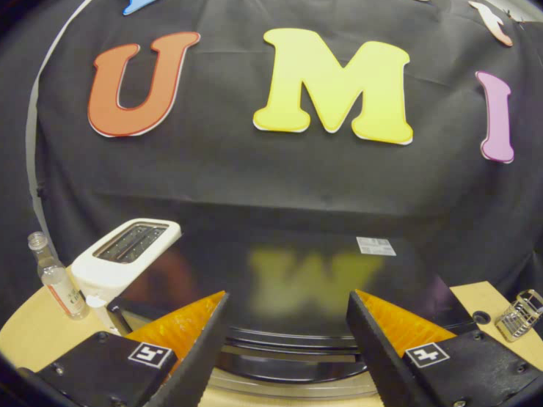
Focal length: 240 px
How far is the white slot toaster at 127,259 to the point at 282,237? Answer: That's roughly 21.6 cm.
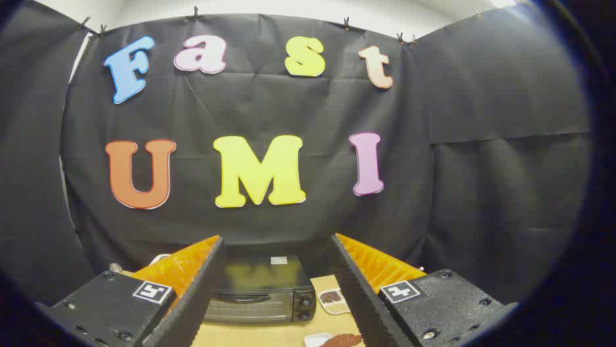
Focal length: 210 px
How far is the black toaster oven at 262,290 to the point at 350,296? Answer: That's roughly 42.9 cm.
